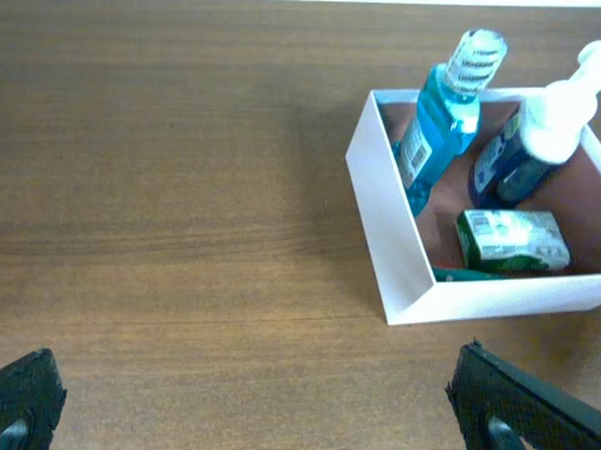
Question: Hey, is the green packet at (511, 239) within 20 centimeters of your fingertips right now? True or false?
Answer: False

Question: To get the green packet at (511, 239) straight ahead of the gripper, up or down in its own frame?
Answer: Down

